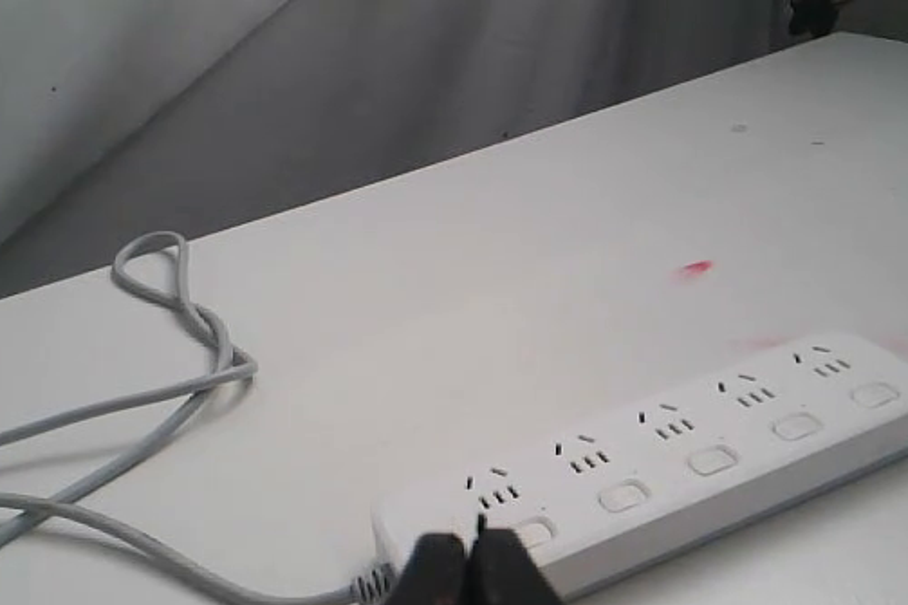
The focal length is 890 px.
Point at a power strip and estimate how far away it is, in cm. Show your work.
Location: (798, 407)
Opposite edges: (634, 403), (689, 547)
Size in pixels = √((689 - 634)² + (547 - 403)²) = 154 px
Real size ≈ 6.5 cm
Distance = focal length × real size / size in pixels = 890 × 6.5 / 154 = 37.6 cm
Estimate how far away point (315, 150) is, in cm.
91.4
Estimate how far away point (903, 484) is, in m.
0.359
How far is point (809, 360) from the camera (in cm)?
38.2
